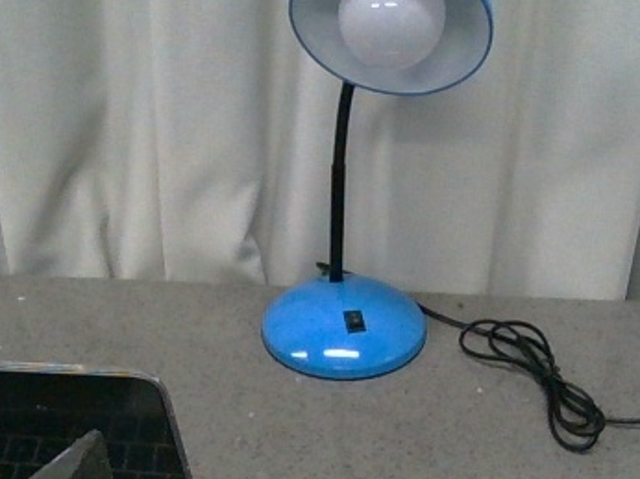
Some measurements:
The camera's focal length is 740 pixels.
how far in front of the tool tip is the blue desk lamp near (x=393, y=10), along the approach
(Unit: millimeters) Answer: 335
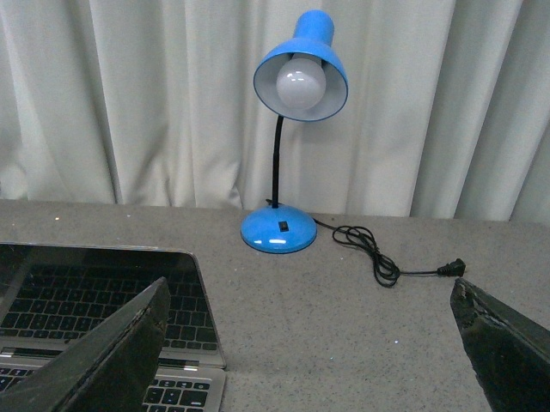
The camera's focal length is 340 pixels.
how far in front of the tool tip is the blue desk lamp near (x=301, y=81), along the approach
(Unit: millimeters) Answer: 334
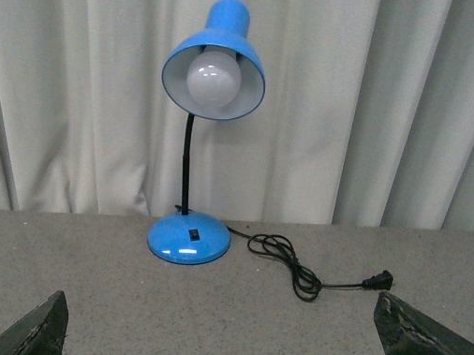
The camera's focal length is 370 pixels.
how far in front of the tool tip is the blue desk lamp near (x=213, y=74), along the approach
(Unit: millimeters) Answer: 334
